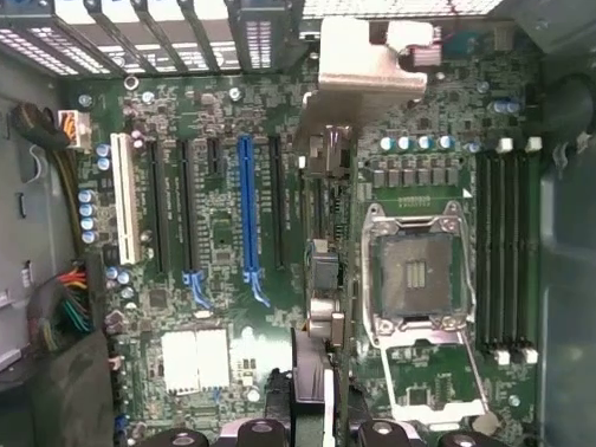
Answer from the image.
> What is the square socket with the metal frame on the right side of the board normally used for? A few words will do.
Holding a computer's processor
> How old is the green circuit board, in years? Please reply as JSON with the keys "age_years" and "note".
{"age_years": null, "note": "The board's age can't be told from the photo."}
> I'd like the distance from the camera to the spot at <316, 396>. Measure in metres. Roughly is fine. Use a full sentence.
The spot at <316, 396> is at a depth of 0.13m.
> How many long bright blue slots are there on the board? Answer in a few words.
Just one
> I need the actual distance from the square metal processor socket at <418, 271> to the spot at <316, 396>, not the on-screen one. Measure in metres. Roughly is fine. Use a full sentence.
The distance of the square metal processor socket at <418, 271> from the spot at <316, 396> is about 0.22m.
